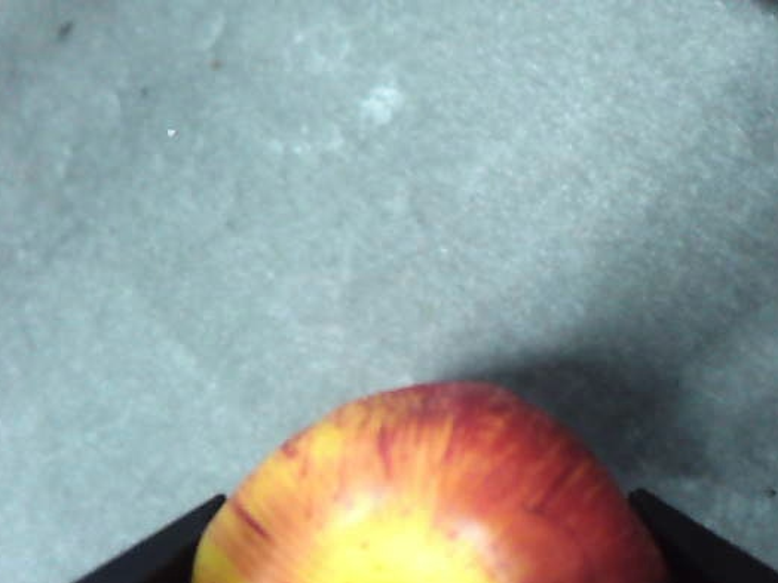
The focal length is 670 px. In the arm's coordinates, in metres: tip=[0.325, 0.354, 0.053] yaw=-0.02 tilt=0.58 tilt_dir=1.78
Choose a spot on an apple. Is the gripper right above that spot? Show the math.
Apple: at (432, 552)
Going straight down, the gripper lands at: (434, 514)
Offset right in the image: about 0.006 m
Offset up in the image: about -0.002 m
Image right, in the arm's axes = (cos(yaw), sin(yaw)) = (cos(-0.02), sin(-0.02)) = (1.000, -0.020)
Image up, in the arm's axes = (-sin(yaw), cos(yaw)) = (0.020, 1.000)
Move = offset right * image right + offset up * image up = 0.006 * (1.000, -0.020) + (-0.002) * (0.020, 1.000) = (0.006, -0.002) m
Goal = tip + move = (0.325, 0.354) + (0.006, -0.002) = (0.331, 0.352) m
Length of the move = sqrt(0.006^2 + (-0.002)^2) = 0.006 m
Lined up (within 0.02 m)? 0.006 < 0.02, so yes
